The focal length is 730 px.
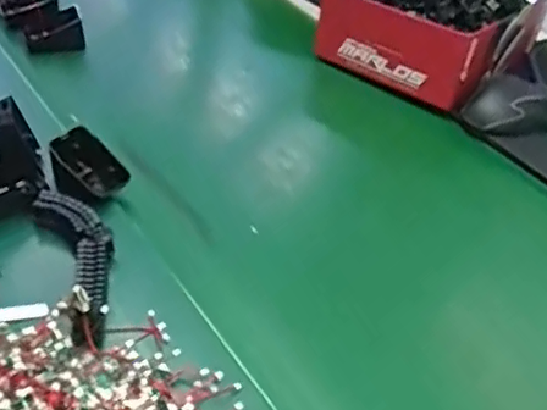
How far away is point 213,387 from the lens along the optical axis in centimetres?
49.0

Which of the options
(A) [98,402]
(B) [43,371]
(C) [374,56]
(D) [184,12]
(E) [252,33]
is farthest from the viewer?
(D) [184,12]

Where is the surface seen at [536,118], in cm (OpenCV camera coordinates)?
(29.4, -9.6, 82.7)

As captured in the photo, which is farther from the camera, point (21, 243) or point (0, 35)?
point (0, 35)

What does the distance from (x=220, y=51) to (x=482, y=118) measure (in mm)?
579

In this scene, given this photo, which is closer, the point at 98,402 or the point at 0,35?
the point at 98,402

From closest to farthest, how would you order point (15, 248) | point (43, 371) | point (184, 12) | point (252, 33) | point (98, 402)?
point (98, 402) < point (43, 371) < point (15, 248) < point (252, 33) < point (184, 12)

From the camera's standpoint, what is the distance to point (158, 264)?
0.65m

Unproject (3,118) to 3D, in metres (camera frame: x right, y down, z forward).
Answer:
(-0.226, -0.072, 0.608)

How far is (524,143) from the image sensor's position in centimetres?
81.8

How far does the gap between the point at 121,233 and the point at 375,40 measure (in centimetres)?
40.1

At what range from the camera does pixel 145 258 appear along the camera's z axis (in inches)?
24.90

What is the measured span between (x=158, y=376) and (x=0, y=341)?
11.1cm

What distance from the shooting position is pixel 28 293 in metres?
0.57

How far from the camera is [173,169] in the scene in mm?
1274

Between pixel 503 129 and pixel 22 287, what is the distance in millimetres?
525

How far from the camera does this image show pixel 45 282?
1.883 feet

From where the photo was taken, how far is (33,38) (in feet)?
2.81

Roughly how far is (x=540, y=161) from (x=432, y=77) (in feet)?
0.49

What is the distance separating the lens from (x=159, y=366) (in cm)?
49.1

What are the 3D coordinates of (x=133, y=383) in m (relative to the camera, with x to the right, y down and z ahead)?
(-0.087, 0.111, 0.454)

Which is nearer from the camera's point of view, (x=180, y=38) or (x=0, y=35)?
(x=0, y=35)

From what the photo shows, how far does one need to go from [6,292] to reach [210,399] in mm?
204
